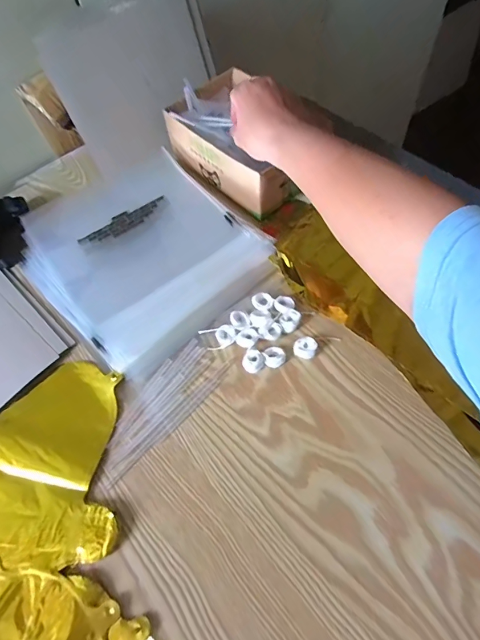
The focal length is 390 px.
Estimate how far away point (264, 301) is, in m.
0.41
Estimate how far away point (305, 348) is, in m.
0.39
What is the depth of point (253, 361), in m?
0.38
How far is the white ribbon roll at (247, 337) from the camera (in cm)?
39.7
